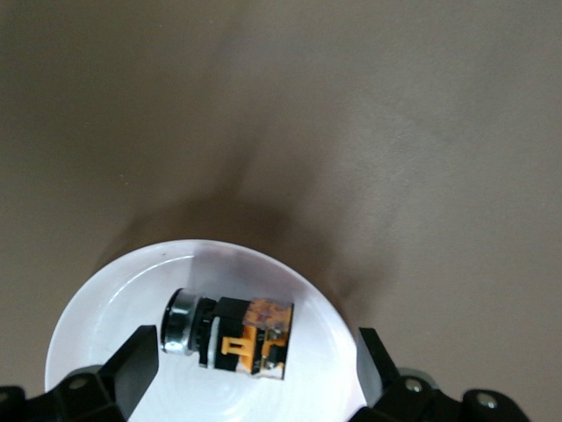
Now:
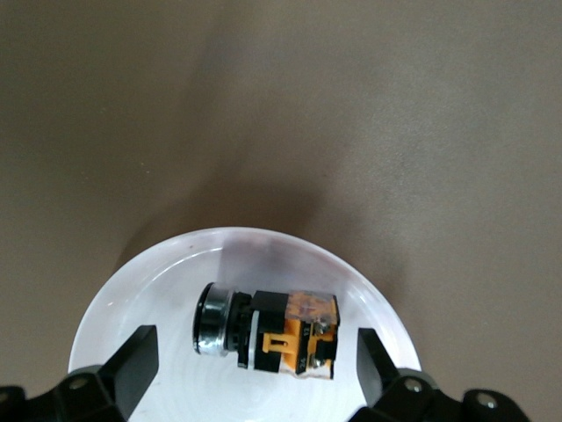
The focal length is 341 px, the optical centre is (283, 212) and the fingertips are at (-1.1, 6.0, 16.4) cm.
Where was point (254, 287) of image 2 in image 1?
[220, 294]
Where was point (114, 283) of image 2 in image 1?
[91, 286]
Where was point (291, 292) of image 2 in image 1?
[253, 299]
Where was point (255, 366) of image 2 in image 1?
[215, 365]
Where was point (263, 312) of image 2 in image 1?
[223, 318]
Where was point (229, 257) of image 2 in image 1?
[199, 264]
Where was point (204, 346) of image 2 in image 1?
[170, 346]
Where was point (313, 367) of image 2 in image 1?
[267, 368]
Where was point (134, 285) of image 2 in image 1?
[110, 288]
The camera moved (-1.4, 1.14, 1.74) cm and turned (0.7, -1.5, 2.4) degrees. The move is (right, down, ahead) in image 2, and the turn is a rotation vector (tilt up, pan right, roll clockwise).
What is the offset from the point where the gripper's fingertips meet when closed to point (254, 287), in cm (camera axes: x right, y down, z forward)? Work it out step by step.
In image 1: (220, 294)
Lens distortion: small
Without the rotation = (220, 294) rotated by (-0.7, 1.5, -2.4) degrees = (233, 300)
Shift in x = 233 - 254 = -21 px
Pixels from centre = 233 - 283 = -50 px
Depth = (focal length · move right - pixels from centre · move ahead) / shift = (341 · (-1.4) - (-50) · 1.74) / (-21) = (-477.4 - (-87)) / (-21) = -390.4 / (-21) = 18.6 cm
Right of the camera = (x - centre x) · depth / focal length = (254 - 283) · 18.6 / 341 = -1.6 cm
Down from the camera = (y - centre y) · depth / focal length = (287 - 212) · 18.6 / 341 = 4.1 cm
Offset = (right, down, depth) - fingertips = (-1.6, 4.1, 18.6) - (-1.1, 6.0, 16.4) = (-0.5, -1.9, 2.2) cm
Would the fingertips close on that exact spot? no
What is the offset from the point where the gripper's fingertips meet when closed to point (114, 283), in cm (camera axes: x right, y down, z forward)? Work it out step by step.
In image 1: (91, 286)
Lens distortion: small
Without the rotation = (91, 286) rotated by (-0.7, 1.5, -2.4) degrees = (105, 297)
Shift in y = 297 - 283 = 14 px
Pixels from centre = 297 - 212 = 85 px
Depth = (focal length · move down - pixels from centre · move ahead) / shift = (341 · 1.14 - 85 · 1.74) / 14 = (388.74 - 147.9) / 14 = 240.84 / 14 = 17.2 cm
Right of the camera = (x - centre x) · depth / focal length = (114 - 283) · 17.2 / 341 = -8.5 cm
Down from the camera = (y - centre y) · depth / focal length = (283 - 212) · 17.2 / 341 = 3.6 cm
Offset = (right, down, depth) - fingertips = (-8.5, 3.6, 17.2) - (-1.1, 6.0, 16.4) = (-7.4, -2.4, 0.8) cm
Would the fingertips close on that exact spot? no
